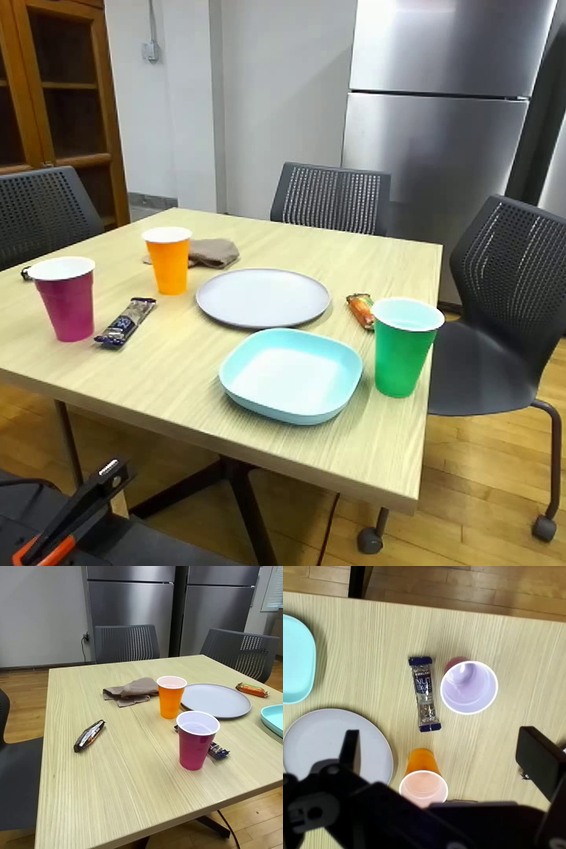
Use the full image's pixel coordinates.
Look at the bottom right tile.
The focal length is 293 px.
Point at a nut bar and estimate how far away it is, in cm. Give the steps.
Position in the image: (424, 694)
Endpoints: (419, 656), (430, 731)
Size in pixels = sqrt((430 - 419)^2 + (731 - 656)^2) = 76 px
Physical size ≈ 16.0 cm
Distance from the camera = focal length * physical size / size in pixels = 293 * 16.0 / 76 = 61.7 cm
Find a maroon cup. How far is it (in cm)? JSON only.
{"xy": [469, 688], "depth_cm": 55.6}
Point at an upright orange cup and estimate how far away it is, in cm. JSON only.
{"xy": [421, 784], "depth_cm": 64.5}
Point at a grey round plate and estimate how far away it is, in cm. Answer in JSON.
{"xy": [313, 737], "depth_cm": 67.7}
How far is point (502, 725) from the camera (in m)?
0.62
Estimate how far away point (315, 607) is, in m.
0.58
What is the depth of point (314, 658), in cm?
58.8
